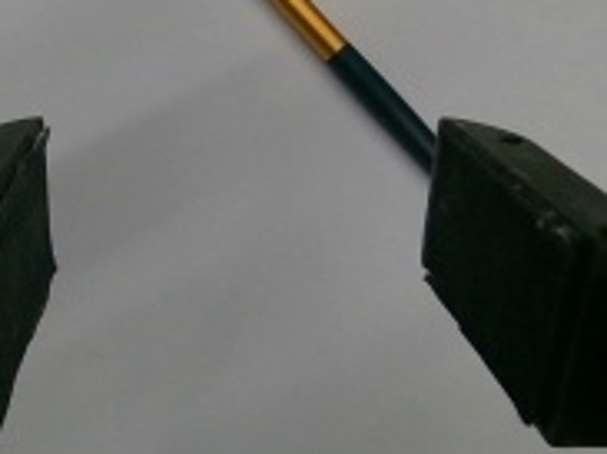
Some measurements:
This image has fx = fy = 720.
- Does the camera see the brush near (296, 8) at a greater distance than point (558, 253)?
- yes
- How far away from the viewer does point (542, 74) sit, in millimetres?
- It's about 203 millimetres away.
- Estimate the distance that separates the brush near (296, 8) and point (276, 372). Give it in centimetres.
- They're about 9.2 centimetres apart.
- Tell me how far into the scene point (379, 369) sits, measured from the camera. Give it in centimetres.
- Around 19.0 centimetres.
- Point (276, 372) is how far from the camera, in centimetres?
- I'd estimate 18.4 centimetres.
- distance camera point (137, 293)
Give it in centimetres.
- About 17.6 centimetres from the camera.
